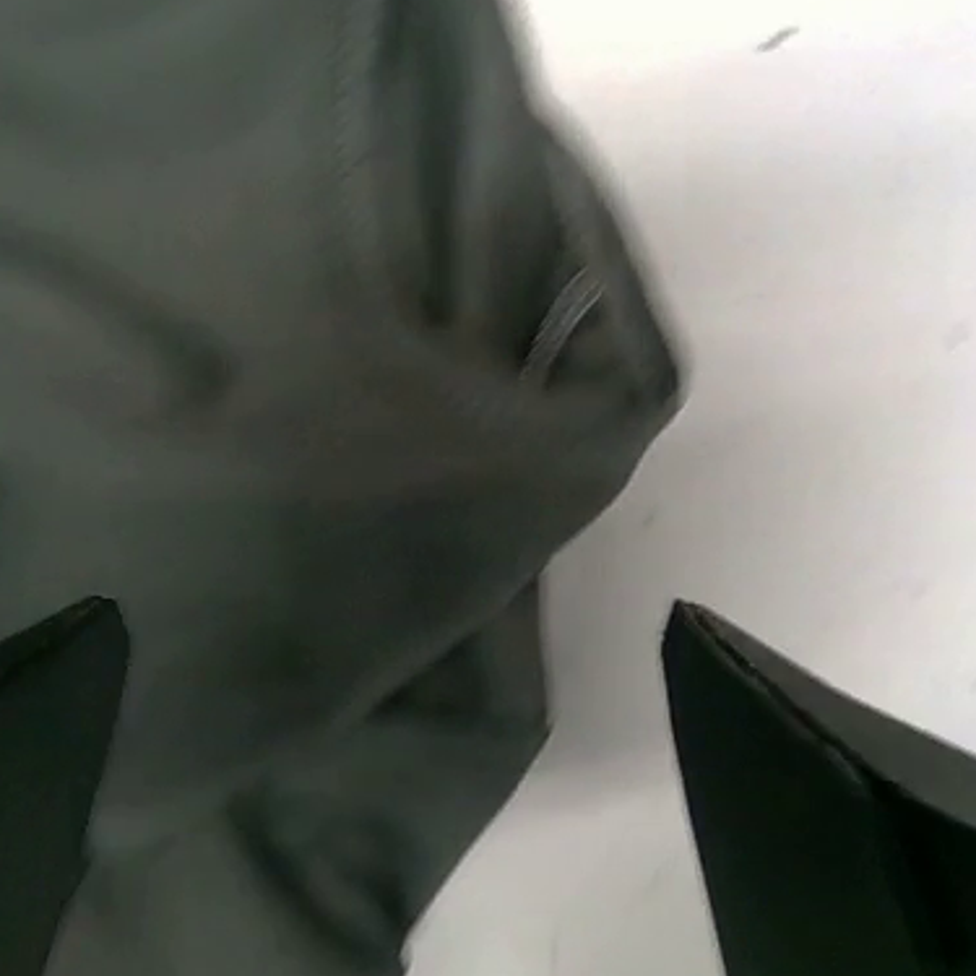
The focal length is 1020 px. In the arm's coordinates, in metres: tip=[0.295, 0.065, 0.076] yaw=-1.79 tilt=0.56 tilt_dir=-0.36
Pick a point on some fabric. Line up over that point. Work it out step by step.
Fabric: pixel (118, 238)
Where the gripper would land: (378, 496)
Error right in the picture: about -0.048 m
Error up in the picture: about 0.051 m
Picture right, in the arm's axes = (cos(yaw), sin(yaw)) = (cos(-1.79), sin(-1.79)) = (-0.217, -0.976)
Picture up, in the arm's axes = (-sin(yaw), cos(yaw)) = (0.976, -0.217)
Move = error right * picture right + error up * picture up = -0.048 * (-0.217, -0.976) + 0.051 * (0.976, -0.217) = (0.060, 0.036) m
Target = tip + move = (0.295, 0.065) + (0.060, 0.036) = (0.355, 0.101) m
Distance to move = sqrt(0.060^2 + 0.036^2) = 0.070 m
Already lined up (within 0.02 m)? 0.070 >= 0.02, so no
